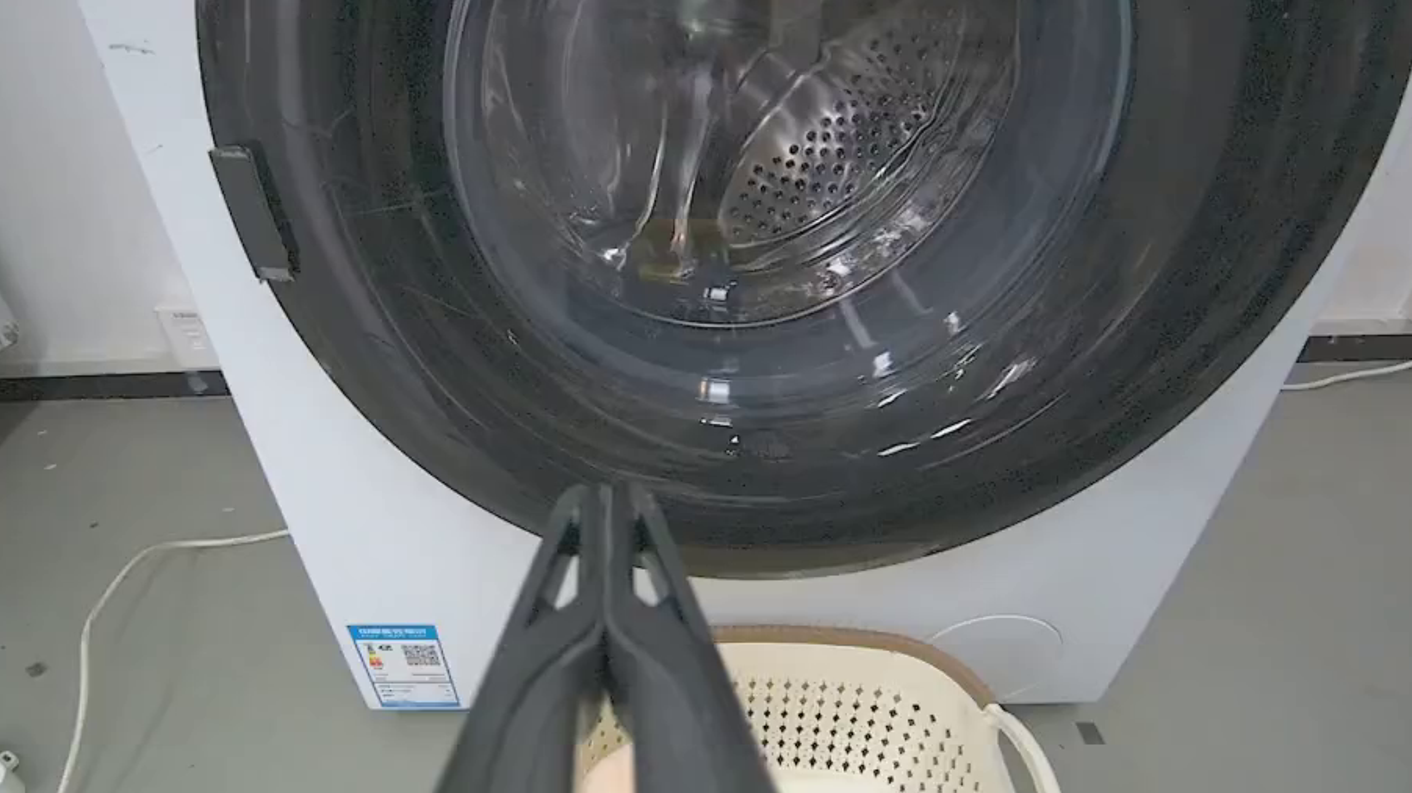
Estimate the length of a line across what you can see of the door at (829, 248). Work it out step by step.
Actual span ≈ 47.5 cm
Endpoints: (248, 248), (1329, 248)
Span in the image = 1329 − 248 = 1081 px
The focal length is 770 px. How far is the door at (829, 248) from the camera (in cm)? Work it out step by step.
Depth = focal length × actual span / span in the image = 770 × 47.5 / 1081 = 33.8 cm
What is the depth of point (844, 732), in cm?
57.5
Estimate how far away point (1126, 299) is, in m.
0.35
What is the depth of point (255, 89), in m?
0.31
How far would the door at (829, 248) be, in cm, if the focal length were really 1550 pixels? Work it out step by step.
Depth = focal length × actual span / span in the image = 1550 × 47.5 / 1081 = 68.1 cm
